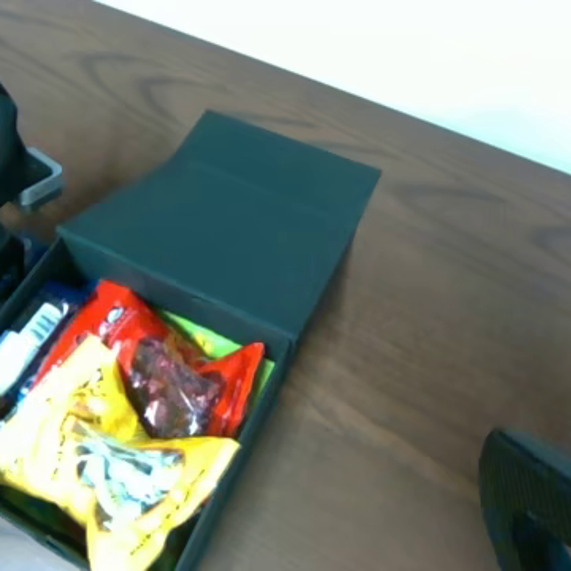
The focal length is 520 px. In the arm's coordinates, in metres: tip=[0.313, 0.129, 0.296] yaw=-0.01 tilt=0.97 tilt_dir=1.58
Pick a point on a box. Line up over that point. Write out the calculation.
Box: at (221, 237)
Going straight down, the gripper lands at: (237, 558)
Error right in the image ≈ -0.012 m
Error up in the image ≈ 0.240 m
Image right, in the arm's axes = (cos(yaw), sin(yaw)) = (cos(-0.01), sin(-0.01)) = (1.000, -0.010)
Image up, in the arm's axes = (-sin(yaw), cos(yaw)) = (0.010, 1.000)
Move = error right × image right + error up × image up = -0.012 × (1.000, -0.010) + 0.240 × (0.010, 1.000) = (-0.010, 0.240) m
Goal = tip + move = (0.313, 0.129) + (-0.010, 0.240) = (0.303, 0.369) m
Distance to move = √((-0.010)² + 0.240²) = 0.240 m
Lined up to begin with (within 0.02 m)? 0.240 ≥ 0.02, so no
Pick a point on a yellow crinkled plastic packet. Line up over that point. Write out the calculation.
Yellow crinkled plastic packet: at (73, 452)
Going straight down, the gripper lands at: (237, 558)
Error right in the image ≈ -0.104 m
Error up in the image ≈ 0.056 m
Image right, in the arm's axes = (cos(yaw), sin(yaw)) = (cos(-0.01), sin(-0.01)) = (1.000, -0.010)
Image up, in the arm's axes = (-sin(yaw), cos(yaw)) = (0.010, 1.000)
Move = error right × image right + error up × image up = -0.104 × (1.000, -0.010) + 0.056 × (0.010, 1.000) = (-0.103, 0.057) m
Goal = tip + move = (0.313, 0.129) + (-0.103, 0.057) = (0.210, 0.186) m
Distance to move = √((-0.103)² + 0.057²) = 0.118 m
Lined up to begin with (within 0.02 m)? 0.118 ≥ 0.02, so no
